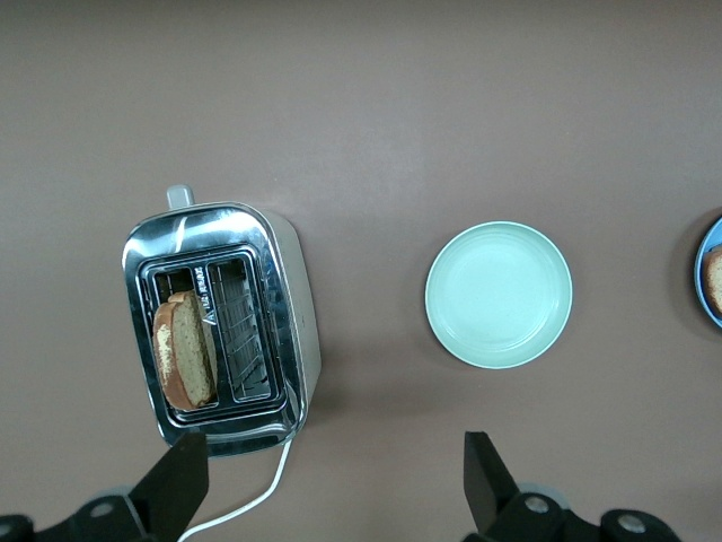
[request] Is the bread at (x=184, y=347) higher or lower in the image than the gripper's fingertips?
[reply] higher
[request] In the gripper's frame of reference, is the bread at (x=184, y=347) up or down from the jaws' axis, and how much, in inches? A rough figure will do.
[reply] 1 in down
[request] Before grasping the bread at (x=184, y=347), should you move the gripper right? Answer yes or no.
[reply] no
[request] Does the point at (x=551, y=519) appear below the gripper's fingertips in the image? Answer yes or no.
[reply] yes
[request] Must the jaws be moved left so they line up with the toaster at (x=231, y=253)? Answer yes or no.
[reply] yes
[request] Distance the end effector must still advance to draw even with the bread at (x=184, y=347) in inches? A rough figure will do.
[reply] 9 in
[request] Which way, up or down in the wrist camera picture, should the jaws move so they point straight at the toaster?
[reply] up
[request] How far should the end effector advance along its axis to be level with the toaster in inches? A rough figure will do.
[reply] 10 in
